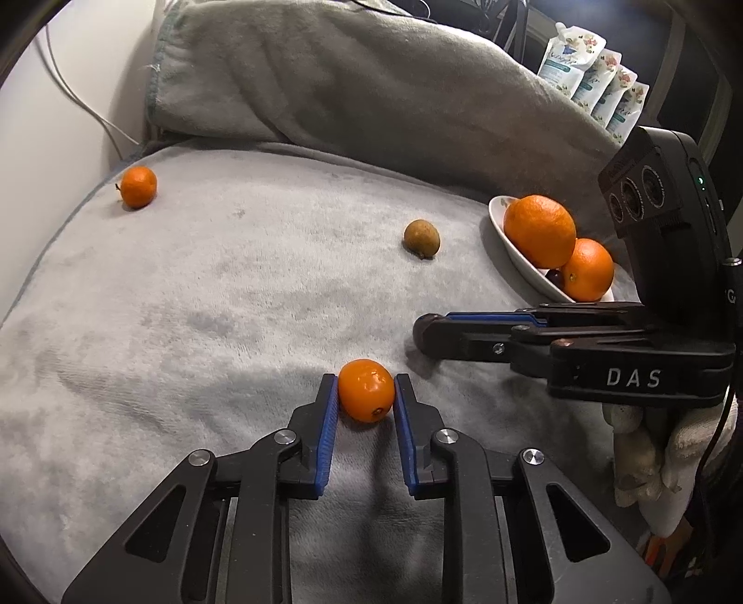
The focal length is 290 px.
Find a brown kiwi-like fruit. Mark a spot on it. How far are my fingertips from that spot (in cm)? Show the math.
Where the fingertips would meet: pixel (365, 382), depth ≈ 13.1 cm
Brown kiwi-like fruit: pixel (421, 238), depth ≈ 20.6 cm
Forward = object depth − fingertip depth = 20.6 − 13.1 = 7.5 cm
Right of the fingertips ≈ 4.2 cm
Down from the fingertips ≈ -8.7 cm
Total distance = √(forward² + right² + down²) = √(7.5² + 4.2² + (-8.7)²) = 12.2 cm
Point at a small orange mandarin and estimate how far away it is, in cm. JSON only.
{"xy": [366, 396], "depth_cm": 10.6}
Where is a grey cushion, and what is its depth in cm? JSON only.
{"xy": [372, 93], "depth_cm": 23.0}
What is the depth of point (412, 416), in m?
0.089
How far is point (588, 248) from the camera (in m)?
0.210
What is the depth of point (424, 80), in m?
0.216
